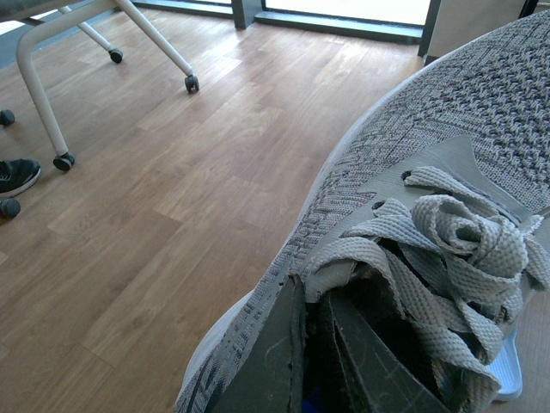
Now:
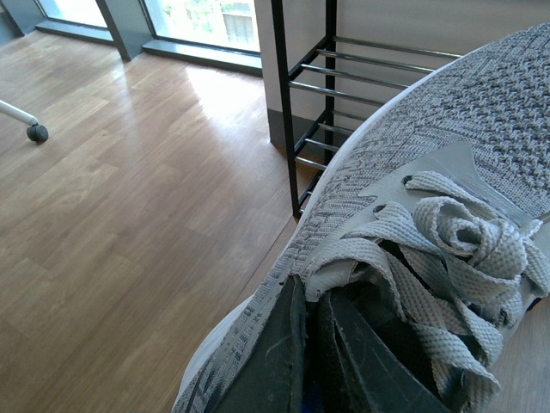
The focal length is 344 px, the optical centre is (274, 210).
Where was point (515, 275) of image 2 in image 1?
on the gripper
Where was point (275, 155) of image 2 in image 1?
hidden
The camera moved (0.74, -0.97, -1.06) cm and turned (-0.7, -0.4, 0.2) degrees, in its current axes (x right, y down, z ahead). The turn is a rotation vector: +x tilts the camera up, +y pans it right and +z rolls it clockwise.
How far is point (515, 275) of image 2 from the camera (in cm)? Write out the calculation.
In image 1: it moves with the camera, so can't triangulate
Depth by eye ≈ 8.1 cm
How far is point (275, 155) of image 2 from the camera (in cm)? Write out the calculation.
In image 1: hidden, so can't triangulate
Depth by eye ≈ 119.0 cm
